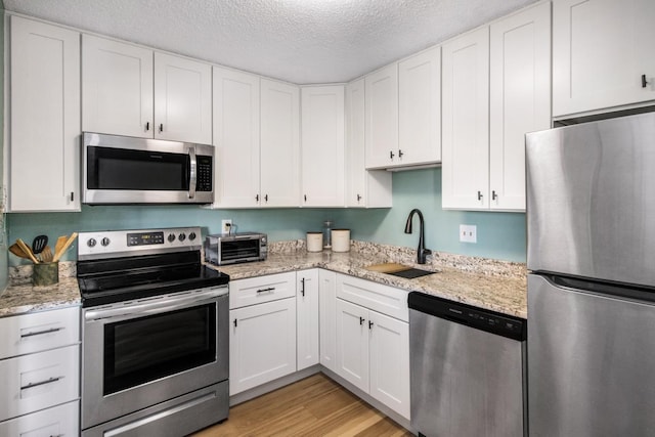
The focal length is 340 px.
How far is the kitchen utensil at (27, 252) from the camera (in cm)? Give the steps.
Edge pixels: (18, 239), (37, 264)
Physical size ≈ 17.2 cm
Size in the image = √((37 - 18)² + (264 - 239)²) = 31 px
Depth = focal length × physical size / size in the image = 340 × 17.2 / 31 = 188.6 cm
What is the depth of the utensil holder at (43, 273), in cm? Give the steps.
Edge pixels: (32, 274), (59, 274)
Physical size ≈ 14.9 cm
Size in the image = 59 - 32 = 27 px
Depth = focal length × physical size / size in the image = 340 × 14.9 / 27 = 187.6 cm
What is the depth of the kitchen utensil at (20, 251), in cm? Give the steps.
Edge pixels: (9, 246), (32, 260)
Physical size ≈ 14.5 cm
Size in the image = √((32 - 9)² + (260 - 246)²) = 27 px
Depth = focal length × physical size / size in the image = 340 × 14.5 / 27 = 182.6 cm
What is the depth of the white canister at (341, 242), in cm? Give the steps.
Edge pixels: (340, 229), (340, 252)
Physical size ≈ 21.6 cm
Size in the image = 252 - 229 = 23 px
Depth = focal length × physical size / size in the image = 340 × 21.6 / 23 = 319.3 cm
